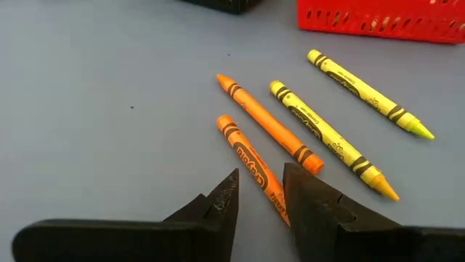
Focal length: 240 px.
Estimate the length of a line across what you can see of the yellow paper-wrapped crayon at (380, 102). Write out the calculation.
Real span ~ 9.2 cm
Endpoints: (308, 54), (433, 138)
Span in pixels = sqrt((433 - 308)**2 + (138 - 54)**2) = 151 px
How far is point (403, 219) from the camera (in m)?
0.104
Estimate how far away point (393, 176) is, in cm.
11.6
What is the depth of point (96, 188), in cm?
11.6
